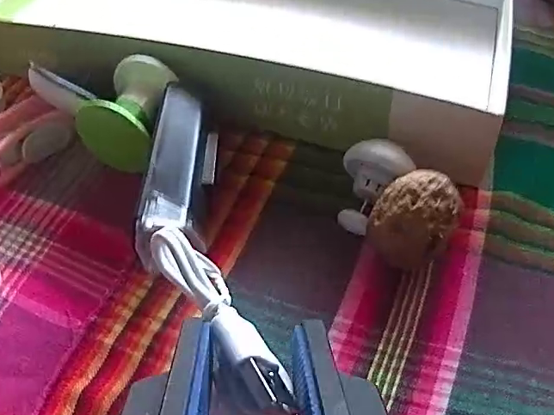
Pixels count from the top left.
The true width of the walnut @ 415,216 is 1.2 inches.
